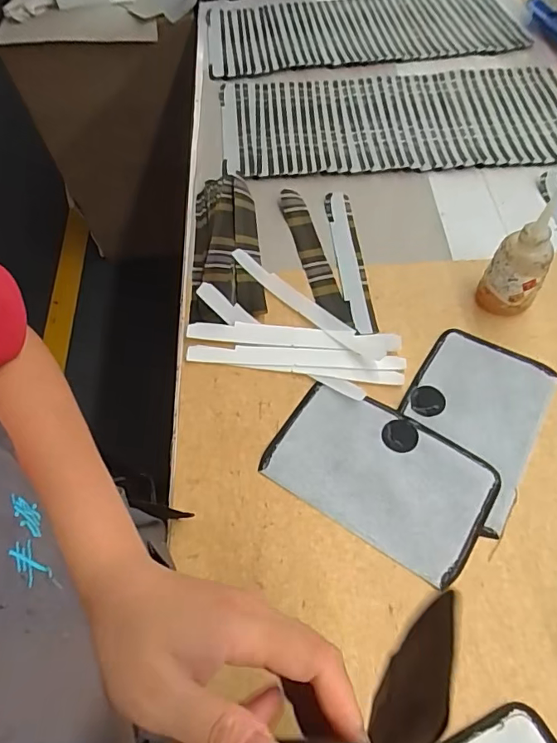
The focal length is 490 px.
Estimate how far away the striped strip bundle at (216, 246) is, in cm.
68.6
